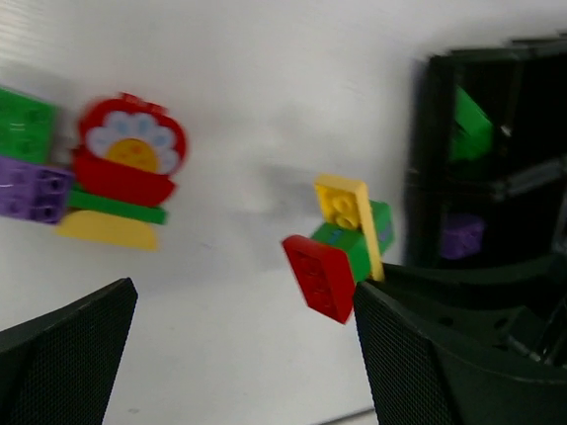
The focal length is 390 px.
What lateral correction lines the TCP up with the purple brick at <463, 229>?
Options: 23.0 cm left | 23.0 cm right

23.0 cm right

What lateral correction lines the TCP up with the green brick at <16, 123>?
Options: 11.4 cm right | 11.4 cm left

11.4 cm left

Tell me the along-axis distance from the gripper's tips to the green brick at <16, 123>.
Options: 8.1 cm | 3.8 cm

8.1 cm

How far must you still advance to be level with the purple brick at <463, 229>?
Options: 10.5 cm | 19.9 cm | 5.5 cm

19.9 cm

